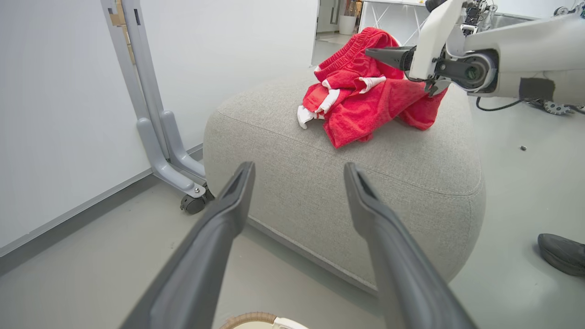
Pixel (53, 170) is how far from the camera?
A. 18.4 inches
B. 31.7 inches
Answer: A. 18.4 inches
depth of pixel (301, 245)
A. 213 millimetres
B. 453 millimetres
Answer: B. 453 millimetres
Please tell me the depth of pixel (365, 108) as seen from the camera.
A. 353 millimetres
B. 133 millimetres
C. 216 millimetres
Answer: A. 353 millimetres
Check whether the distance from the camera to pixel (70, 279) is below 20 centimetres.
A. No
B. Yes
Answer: A. No
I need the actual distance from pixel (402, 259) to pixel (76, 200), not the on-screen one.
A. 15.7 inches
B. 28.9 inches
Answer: B. 28.9 inches
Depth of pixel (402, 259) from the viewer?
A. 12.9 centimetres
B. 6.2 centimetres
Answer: B. 6.2 centimetres
